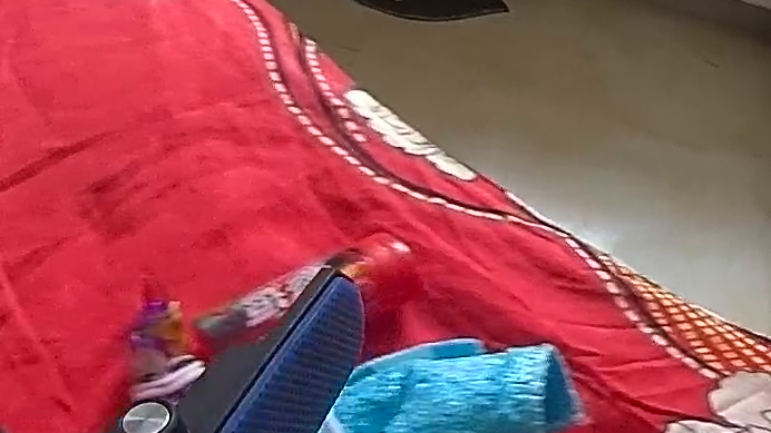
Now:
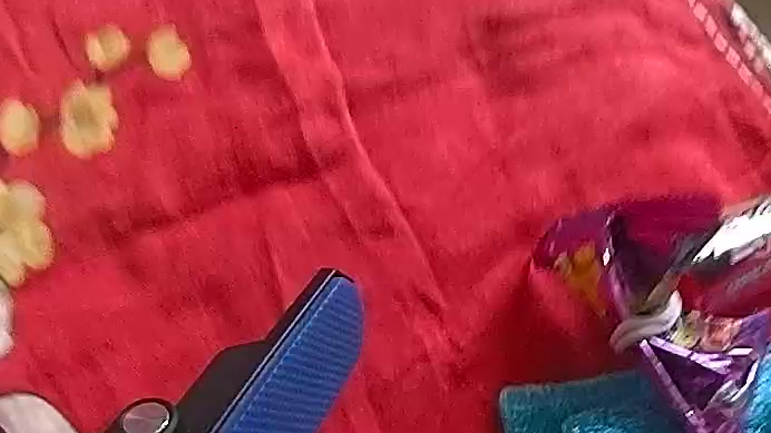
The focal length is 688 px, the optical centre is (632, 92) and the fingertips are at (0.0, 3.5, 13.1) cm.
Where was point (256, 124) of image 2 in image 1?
out of view
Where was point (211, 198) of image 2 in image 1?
out of view
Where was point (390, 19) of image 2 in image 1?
[31, 207]
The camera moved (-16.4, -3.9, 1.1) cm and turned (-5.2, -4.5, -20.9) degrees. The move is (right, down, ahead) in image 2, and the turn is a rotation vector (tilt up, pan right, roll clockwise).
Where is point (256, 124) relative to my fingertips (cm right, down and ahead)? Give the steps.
In image 1: out of view, so can't triangulate
Estimated depth ≈ 17.8 cm
Right of the camera ≈ -10.9 cm
Down from the camera ≈ 0.9 cm
From the fingertips = (right, down, depth) - fingertips = (-10.9, 0.9, 17.8) - (0.0, 3.5, 13.1) = (-10.9, -2.6, 4.7) cm
Between the fingers? no
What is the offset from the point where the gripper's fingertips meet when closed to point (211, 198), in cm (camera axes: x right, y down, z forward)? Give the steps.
In image 1: out of view, so can't triangulate
Estimated depth ≈ 16.1 cm
Right of the camera ≈ -11.5 cm
Down from the camera ≈ 2.9 cm
From the fingertips = (right, down, depth) - fingertips = (-11.5, 2.9, 16.1) - (0.0, 3.5, 13.1) = (-11.5, -0.6, 3.0) cm
Between the fingers? no
